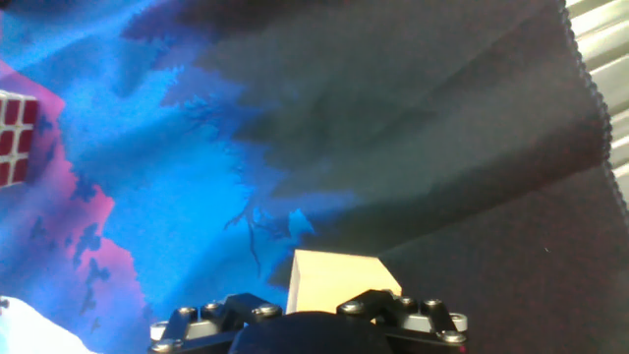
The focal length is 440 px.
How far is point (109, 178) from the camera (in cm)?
30.5
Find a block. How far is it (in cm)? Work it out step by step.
Position in the image: (18, 104)
Endpoints: (19, 94), (19, 182)
Span in pixels = 182 - 94 = 88 px
Actual span ≈ 5.9 cm
Depth = focal length × actual span / span in pixels = 440 × 5.9 / 88 = 29.5 cm
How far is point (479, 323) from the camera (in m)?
0.348
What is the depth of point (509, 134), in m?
0.333
